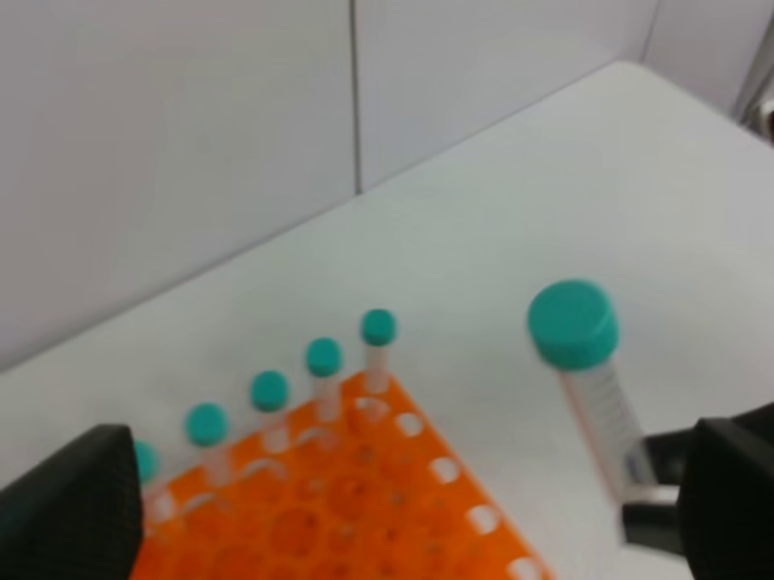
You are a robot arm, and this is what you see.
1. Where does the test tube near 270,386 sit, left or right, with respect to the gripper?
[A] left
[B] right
A
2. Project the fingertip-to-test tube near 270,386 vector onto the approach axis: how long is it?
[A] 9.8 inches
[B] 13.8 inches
A
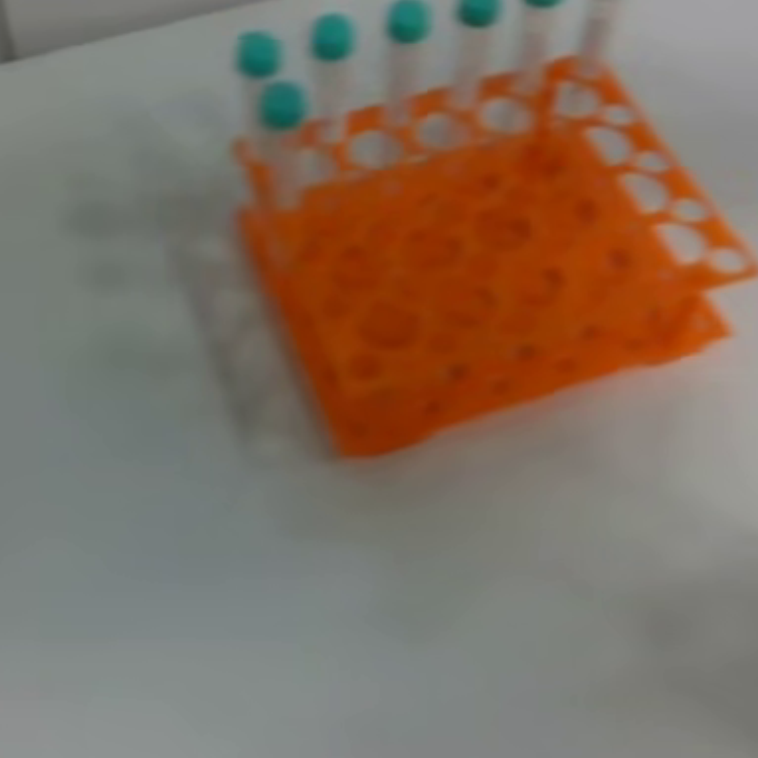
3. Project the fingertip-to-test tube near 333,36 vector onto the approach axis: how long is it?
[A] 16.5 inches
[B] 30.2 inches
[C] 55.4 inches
A
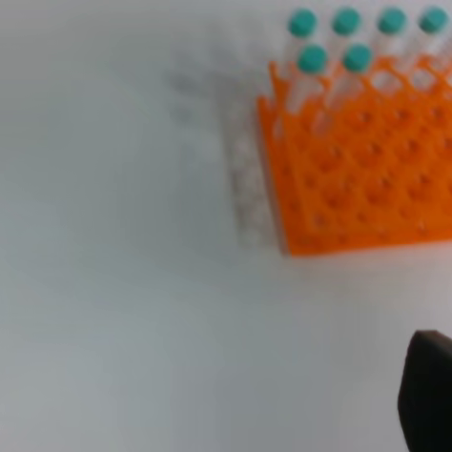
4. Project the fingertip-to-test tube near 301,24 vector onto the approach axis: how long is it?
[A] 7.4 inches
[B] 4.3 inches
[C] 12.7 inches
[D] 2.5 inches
C
